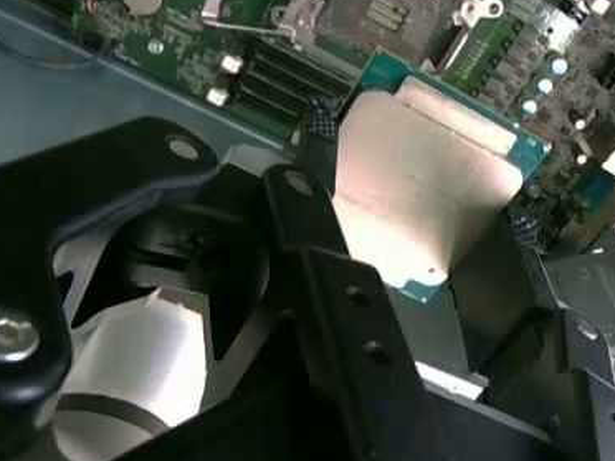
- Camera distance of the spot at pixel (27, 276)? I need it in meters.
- Somewhere near 0.072 meters.
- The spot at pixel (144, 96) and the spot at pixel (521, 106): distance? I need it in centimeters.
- ~20.0 centimeters
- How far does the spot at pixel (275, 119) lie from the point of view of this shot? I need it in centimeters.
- Estimated at 37.1 centimeters.
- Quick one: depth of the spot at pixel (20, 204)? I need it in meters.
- I'd say 0.081 meters.
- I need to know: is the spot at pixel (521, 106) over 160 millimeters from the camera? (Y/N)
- Y
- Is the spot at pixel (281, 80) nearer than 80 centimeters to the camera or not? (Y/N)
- Y
